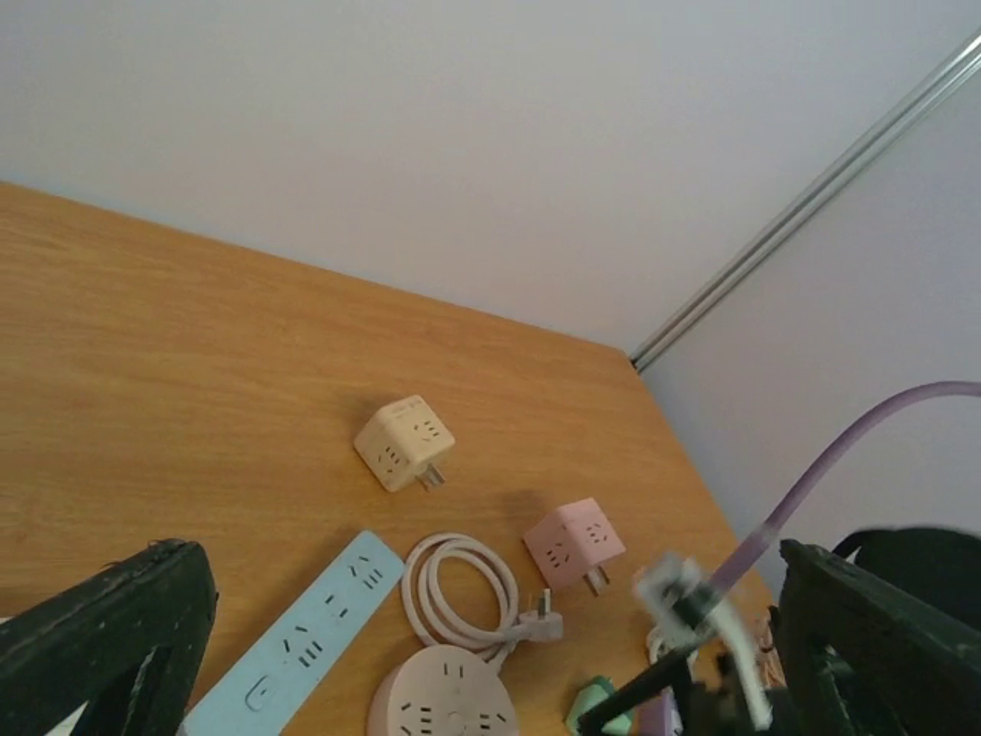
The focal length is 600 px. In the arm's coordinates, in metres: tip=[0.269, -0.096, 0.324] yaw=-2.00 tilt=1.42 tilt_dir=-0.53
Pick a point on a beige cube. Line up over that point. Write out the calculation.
Beige cube: pixel (403, 445)
Going straight down, the gripper lands: below the picture
Offset right in the picture ≈ 0.086 m
Offset up in the picture ≈ 0.297 m
Picture right, in the arm's axes = (cos(yaw), sin(yaw)) = (cos(-2.00), sin(-2.00)) = (-0.416, -0.909)
Picture up, in the arm's axes = (-sin(yaw), cos(yaw)) = (0.909, -0.416)
Move = offset right × picture right + offset up × picture up = 0.086 × (-0.416, -0.909) + 0.297 × (0.909, -0.416) = (0.234, -0.202) m
New position = tip + move = (0.269, -0.096) + (0.234, -0.202) = (0.503, -0.298) m
Distance to move = √(0.234² + (-0.202)²) = 0.309 m
Lined up already (within 0.02 m)? 0.309 ≥ 0.02, so no
